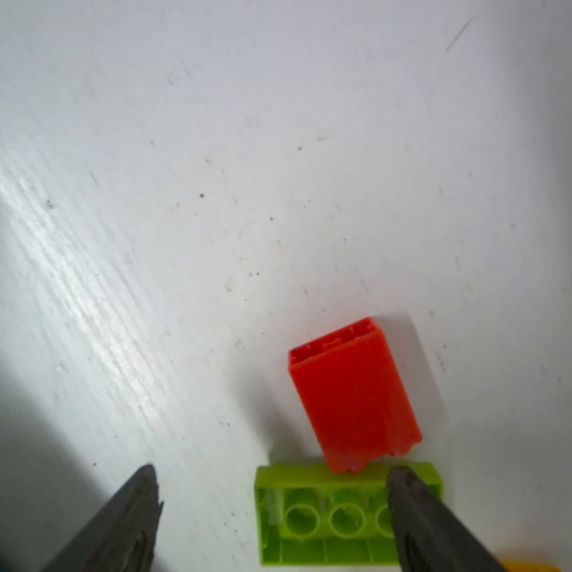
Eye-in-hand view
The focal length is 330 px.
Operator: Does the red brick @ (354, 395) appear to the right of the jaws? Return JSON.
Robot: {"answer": true}
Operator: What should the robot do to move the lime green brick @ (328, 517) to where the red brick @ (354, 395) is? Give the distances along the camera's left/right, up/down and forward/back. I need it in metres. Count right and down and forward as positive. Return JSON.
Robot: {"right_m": 0.006, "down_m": -0.044, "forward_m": -0.012}
